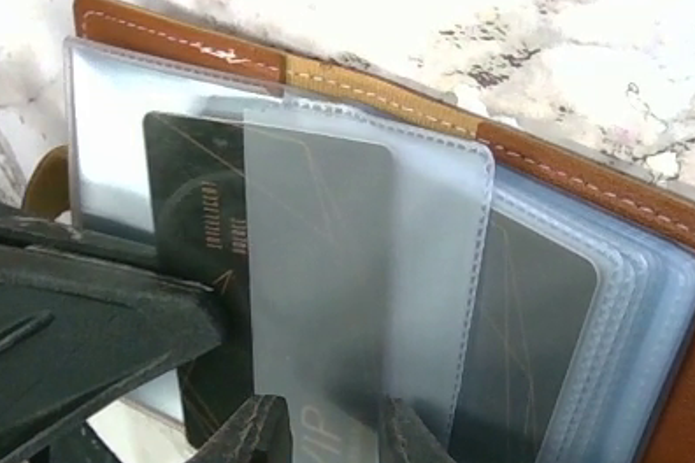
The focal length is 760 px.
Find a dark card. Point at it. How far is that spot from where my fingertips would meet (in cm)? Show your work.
Where the fingertips would meet: at (333, 415), depth ≈ 14.9 cm
Dark card: at (539, 279), depth ≈ 12.2 cm
Forward = object depth - fingertip depth = 12.2 - 14.9 = -2.7 cm
Right of the fingertips ≈ 3.4 cm
Down from the fingertips ≈ -2.5 cm
Straight-line distance = √(forward² + right² + down²) = √((-2.7)² + 3.4² + (-2.5)²) = 5.0 cm
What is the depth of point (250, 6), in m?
0.16
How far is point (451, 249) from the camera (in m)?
0.13
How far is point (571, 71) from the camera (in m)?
0.12
